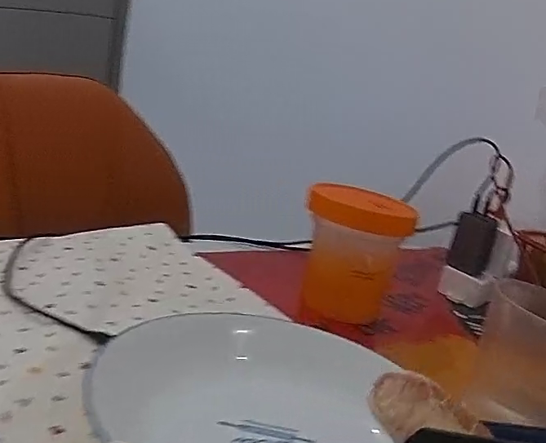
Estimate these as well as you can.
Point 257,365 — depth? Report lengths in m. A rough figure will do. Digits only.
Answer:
0.39
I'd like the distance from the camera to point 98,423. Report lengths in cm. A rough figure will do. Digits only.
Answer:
25
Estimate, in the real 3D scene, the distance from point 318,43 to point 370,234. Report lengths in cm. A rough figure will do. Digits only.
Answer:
79
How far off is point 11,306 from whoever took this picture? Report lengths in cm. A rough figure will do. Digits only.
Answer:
42
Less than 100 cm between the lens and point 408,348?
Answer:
Yep.
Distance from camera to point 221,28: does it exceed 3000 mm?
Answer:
Nope.
